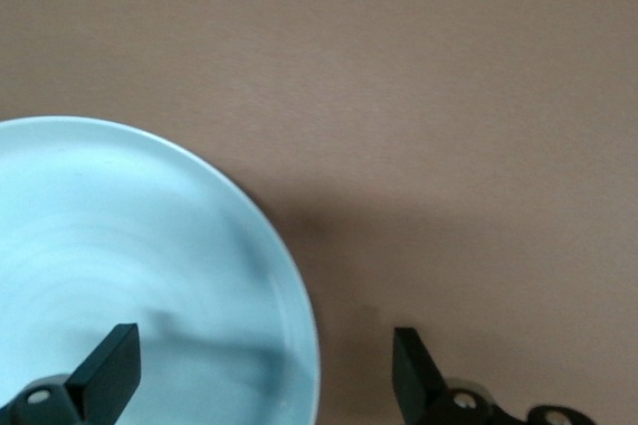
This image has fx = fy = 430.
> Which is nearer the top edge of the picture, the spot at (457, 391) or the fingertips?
the fingertips
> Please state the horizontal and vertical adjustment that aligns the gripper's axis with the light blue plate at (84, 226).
left 74 millimeters, then up 40 millimeters
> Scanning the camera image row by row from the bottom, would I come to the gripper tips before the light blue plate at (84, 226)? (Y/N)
Y
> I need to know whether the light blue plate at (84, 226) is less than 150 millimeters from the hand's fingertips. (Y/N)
Y
